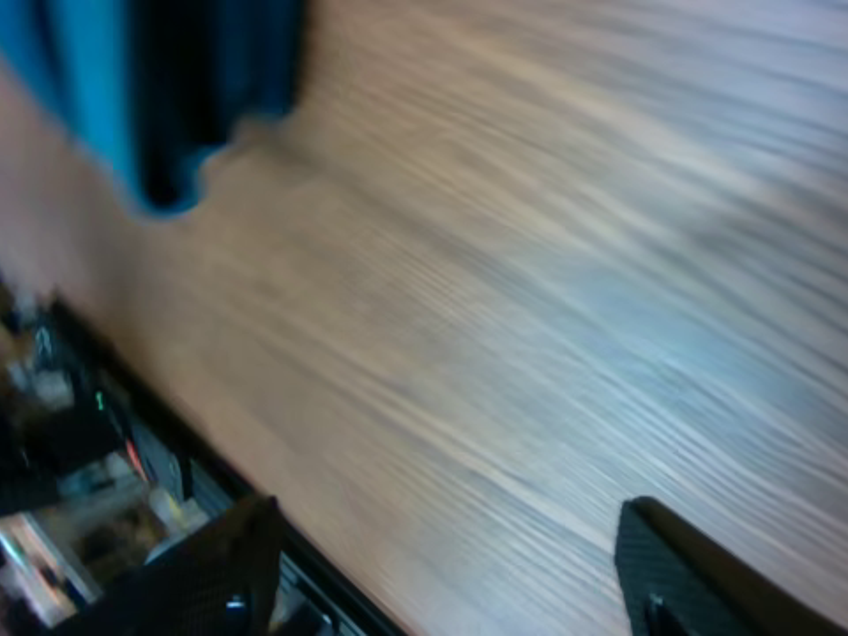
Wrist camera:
[INFO] the navy garment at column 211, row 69 separation from fingertips: 199 millimeters
